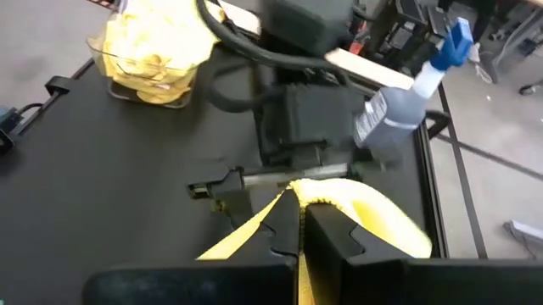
Less than 300 cm from the camera: is that where the point at (529, 230) is? Reply YES or NO. Answer: YES
Work out which of the point at (310, 113) and the yellow towel at (327, 199) is closer to the camera. Answer: the yellow towel at (327, 199)
how far apart the point at (351, 223) and the yellow towel at (327, 199) Answer: 1.9 cm
Of the two, the point at (394, 24) and the point at (351, 223), which is closest to the camera? Answer: the point at (351, 223)
The point at (503, 247) is it farther from camera than the point at (205, 182)? Reply YES or NO. Answer: YES
Where along the depth axis is the point at (208, 122), counting from the camera? Answer: 52.5 cm
